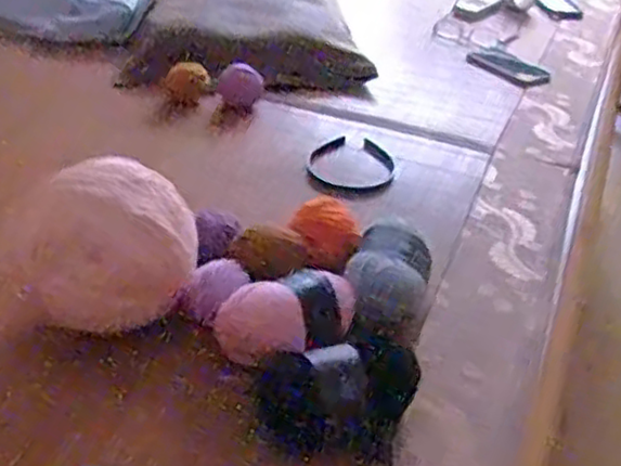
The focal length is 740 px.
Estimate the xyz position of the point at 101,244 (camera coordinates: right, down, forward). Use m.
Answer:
(-0.180, 0.010, 0.642)

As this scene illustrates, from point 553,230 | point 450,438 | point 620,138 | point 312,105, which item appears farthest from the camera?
point 620,138

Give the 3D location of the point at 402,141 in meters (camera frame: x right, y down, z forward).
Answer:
(0.129, -0.128, 1.032)

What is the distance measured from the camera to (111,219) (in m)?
0.635

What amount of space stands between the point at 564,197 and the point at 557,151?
0.429 feet

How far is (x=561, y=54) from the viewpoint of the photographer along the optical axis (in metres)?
1.348

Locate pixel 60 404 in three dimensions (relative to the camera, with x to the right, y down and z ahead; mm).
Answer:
(-217, 149, 649)

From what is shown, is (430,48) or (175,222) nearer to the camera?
(175,222)

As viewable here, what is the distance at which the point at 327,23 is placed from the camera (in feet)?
3.920

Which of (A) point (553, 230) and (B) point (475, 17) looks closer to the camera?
(A) point (553, 230)

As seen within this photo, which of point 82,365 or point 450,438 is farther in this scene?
point 82,365

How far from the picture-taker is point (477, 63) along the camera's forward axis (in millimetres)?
1307

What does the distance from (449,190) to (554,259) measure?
6.75 inches

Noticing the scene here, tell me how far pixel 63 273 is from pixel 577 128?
792 mm

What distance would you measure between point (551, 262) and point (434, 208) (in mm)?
159

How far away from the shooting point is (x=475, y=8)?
1.537 m

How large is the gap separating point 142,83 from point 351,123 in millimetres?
326

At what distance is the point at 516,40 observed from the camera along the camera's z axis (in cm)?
140.3

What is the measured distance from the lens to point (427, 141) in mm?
1033

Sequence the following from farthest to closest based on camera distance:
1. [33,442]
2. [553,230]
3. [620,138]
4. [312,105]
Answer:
[620,138] > [312,105] > [553,230] > [33,442]

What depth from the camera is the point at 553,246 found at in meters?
0.841

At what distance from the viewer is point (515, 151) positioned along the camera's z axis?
1.031 metres

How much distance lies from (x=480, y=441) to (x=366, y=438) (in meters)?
0.090
